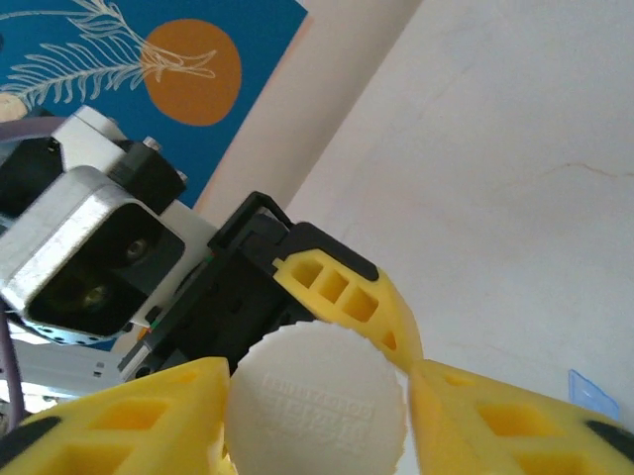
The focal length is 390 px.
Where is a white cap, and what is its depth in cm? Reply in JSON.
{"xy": [318, 408], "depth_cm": 8.5}
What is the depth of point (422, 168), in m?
0.467
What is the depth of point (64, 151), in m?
0.130
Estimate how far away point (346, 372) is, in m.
0.087
